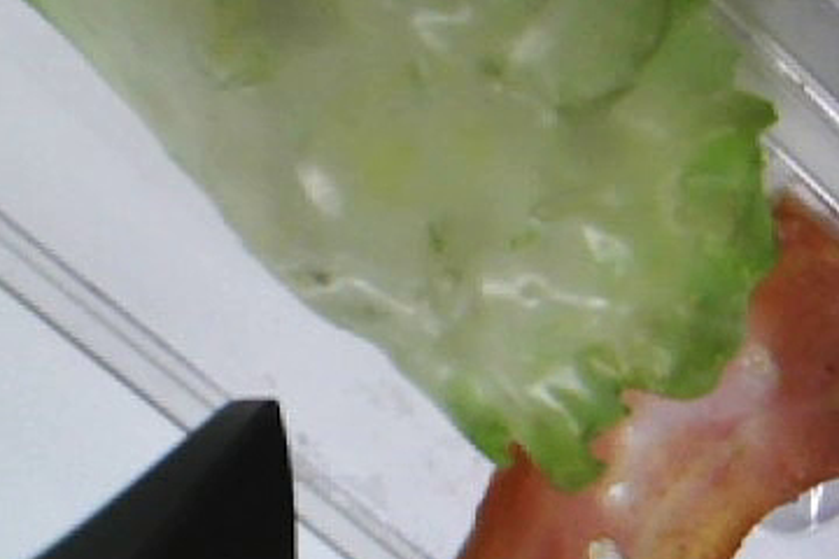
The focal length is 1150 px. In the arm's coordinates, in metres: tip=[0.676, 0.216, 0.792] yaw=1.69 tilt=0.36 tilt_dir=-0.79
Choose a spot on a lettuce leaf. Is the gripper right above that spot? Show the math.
Lettuce leaf: at (441, 59)
Where the gripper would land: (628, 325)
Error right in the image: about -0.023 m
Error up in the image: about 0.031 m
Image right, in the arm's axes = (cos(yaw), sin(yaw)) = (cos(1.69), sin(1.69)) = (-0.119, 0.993)
Image up, in the arm's axes = (-sin(yaw), cos(yaw)) = (-0.993, -0.119)
Move = error right * image right + error up * image up = -0.023 * (-0.119, 0.993) + 0.031 * (-0.993, -0.119) = (-0.028, -0.027) m
New position = tip + move = (0.676, 0.216) + (-0.028, -0.027) = (0.648, 0.189) m
Length of the move = sqrt((-0.028)^2 + (-0.027)^2) = 0.039 m
Lined up (within 0.02 m)? 0.039 >= 0.02, so no
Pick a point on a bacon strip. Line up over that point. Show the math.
Bacon strip: at (649, 527)
Where the gripper would land: (628, 325)
Error right in the image: about 0.003 m
Error up in the image: about -0.053 m
Image right, in the arm's axes = (cos(yaw), sin(yaw)) = (cos(1.69), sin(1.69)) = (-0.119, 0.993)
Image up, in the arm's axes = (-sin(yaw), cos(yaw)) = (-0.993, -0.119)
Move = error right * image right + error up * image up = 0.003 * (-0.119, 0.993) + (-0.053) * (-0.993, -0.119) = (0.052, 0.009) m
New position = tip + move = (0.676, 0.216) + (0.052, 0.009) = (0.728, 0.225) m
Length of the move = sqrt(0.052^2 + 0.009^2) = 0.053 m
Lined up before the move (within 0.02 m)? 0.053 >= 0.02, so no
